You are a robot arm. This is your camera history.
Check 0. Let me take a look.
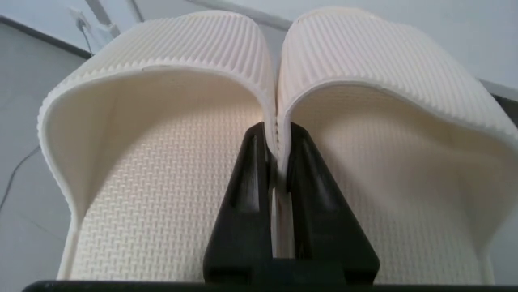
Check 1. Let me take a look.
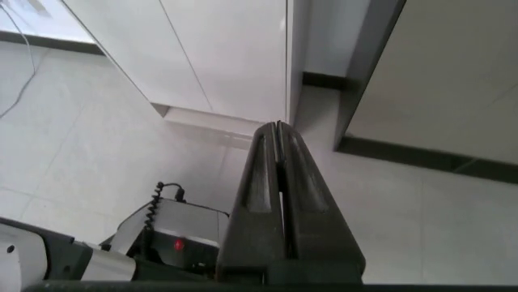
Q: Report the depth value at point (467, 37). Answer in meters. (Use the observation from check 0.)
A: 0.308 meters
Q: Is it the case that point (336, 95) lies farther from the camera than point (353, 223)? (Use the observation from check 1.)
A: yes
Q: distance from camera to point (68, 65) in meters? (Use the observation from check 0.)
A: 0.810 meters
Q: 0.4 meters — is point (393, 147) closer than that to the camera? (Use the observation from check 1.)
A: no
